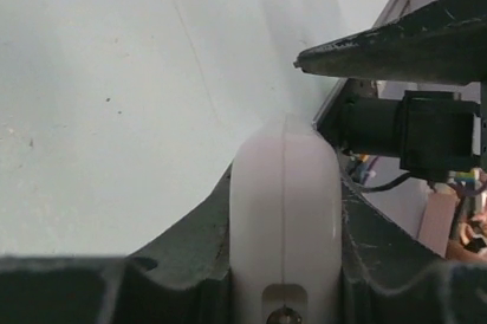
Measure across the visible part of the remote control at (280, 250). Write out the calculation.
Actual size ≈ 1.7 cm
Opposite edges: (229, 250), (341, 250)
Size in pixels = 341 − 229 = 112 px
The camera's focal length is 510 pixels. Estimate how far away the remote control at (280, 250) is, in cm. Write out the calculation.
Depth = focal length × actual size / size in pixels = 510 × 1.7 / 112 = 7.7 cm
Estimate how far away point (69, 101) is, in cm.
25.1
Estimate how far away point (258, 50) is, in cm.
40.9
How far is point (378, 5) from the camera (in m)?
0.664
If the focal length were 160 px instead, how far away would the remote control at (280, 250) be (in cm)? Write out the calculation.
Depth = focal length × actual size / size in pixels = 160 × 1.7 / 112 = 2.4 cm
